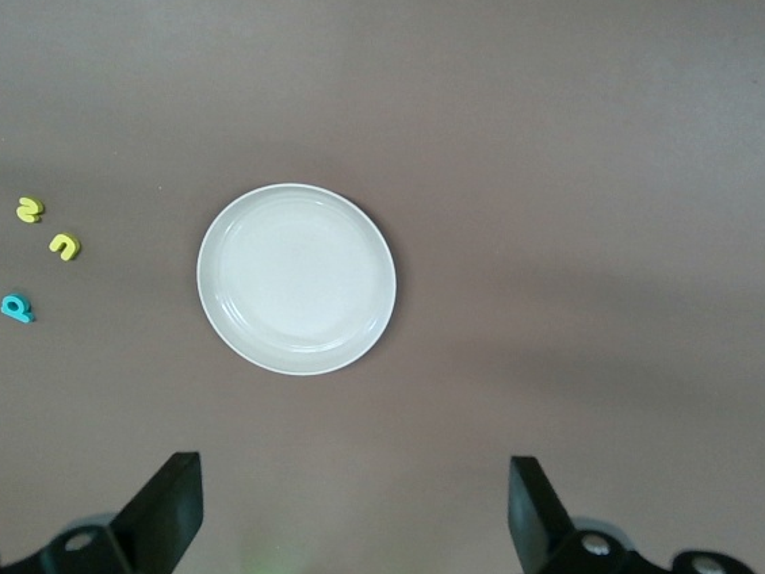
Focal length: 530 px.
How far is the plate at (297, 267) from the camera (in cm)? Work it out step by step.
True size ~ 19.8 cm
Edge pixels: (198, 279), (394, 279)
Apparent size = 394 - 198 = 196 px
Distance = focal length * true size / apparent size = 530 * 19.8 / 196 = 53.5 cm
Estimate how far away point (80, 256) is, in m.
0.549
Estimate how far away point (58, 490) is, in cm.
63.5
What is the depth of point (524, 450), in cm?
58.7
